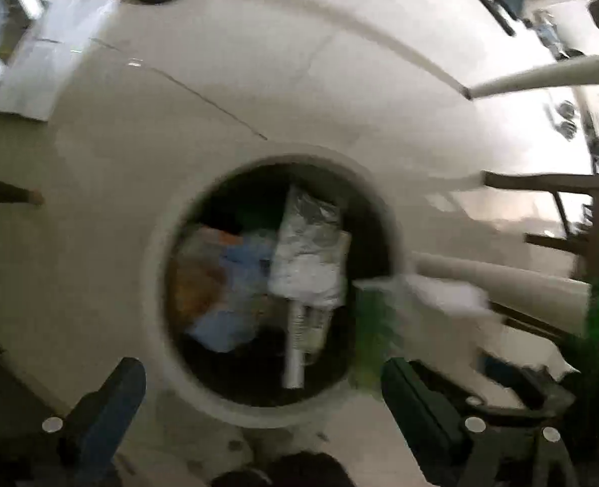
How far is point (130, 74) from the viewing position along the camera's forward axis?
1.357 feet

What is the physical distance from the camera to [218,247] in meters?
0.249

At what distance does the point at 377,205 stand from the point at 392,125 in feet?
1.539

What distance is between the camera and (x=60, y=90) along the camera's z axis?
351mm

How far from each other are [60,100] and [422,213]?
0.784 metres

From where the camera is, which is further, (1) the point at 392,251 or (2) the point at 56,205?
(2) the point at 56,205

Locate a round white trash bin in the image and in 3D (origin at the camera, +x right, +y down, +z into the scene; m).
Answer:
[159, 278], at (-0.110, 0.027, 0.225)

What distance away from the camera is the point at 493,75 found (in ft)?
2.917

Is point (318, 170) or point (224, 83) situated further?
point (224, 83)

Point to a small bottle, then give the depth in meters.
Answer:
(302, 333), 0.261 meters

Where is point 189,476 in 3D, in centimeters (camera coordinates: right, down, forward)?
(-21.5, 47.8, 47.4)

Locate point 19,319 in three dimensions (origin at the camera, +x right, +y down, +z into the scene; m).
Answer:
(-0.467, 0.117, 0.349)

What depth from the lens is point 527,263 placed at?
1.040 meters

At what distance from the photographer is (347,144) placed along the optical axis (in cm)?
60.0

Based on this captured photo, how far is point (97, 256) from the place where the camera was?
1.353ft

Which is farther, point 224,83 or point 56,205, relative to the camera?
point 224,83

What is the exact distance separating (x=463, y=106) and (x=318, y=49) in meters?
0.506

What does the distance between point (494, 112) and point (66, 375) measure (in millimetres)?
1399

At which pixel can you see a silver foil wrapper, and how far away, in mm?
[310, 243], 269 mm

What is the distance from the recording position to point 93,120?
394 mm
